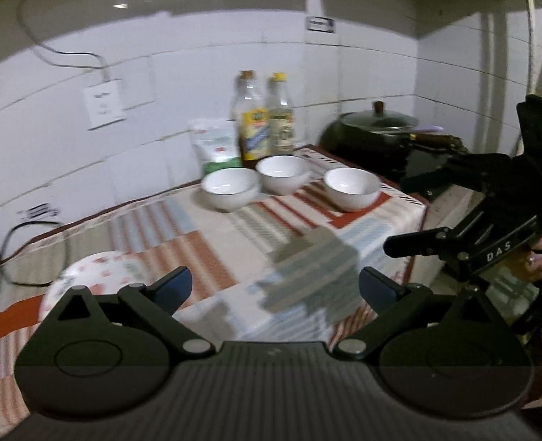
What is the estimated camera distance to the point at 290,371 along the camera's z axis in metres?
0.053

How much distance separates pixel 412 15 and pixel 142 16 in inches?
47.63

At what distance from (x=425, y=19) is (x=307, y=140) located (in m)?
0.949

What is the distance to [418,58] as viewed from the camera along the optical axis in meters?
1.001

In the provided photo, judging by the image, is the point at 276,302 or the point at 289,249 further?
the point at 289,249

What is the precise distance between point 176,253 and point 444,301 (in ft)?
1.422

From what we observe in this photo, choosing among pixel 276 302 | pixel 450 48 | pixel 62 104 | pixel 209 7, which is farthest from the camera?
pixel 450 48

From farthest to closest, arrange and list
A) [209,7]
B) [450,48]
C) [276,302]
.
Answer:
[450,48], [209,7], [276,302]

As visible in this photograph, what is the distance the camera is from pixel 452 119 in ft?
3.306

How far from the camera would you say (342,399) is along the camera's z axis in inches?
1.70

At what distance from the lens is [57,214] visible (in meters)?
0.484

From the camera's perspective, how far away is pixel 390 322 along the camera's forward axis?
0.070 meters

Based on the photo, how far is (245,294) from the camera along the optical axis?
14.64 inches

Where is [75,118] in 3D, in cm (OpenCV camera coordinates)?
(-42.0, -21.1, 42.2)

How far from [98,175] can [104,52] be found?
0.923 ft

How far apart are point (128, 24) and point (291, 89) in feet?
1.625

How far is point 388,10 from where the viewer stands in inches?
30.20

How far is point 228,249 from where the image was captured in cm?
45.1

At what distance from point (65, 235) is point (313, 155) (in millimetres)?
716

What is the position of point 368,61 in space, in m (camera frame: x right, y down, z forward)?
(0.374, -0.604, 0.837)

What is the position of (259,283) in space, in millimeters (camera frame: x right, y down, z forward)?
(-17, 93, 388)

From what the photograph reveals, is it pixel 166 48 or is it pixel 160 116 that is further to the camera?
pixel 160 116
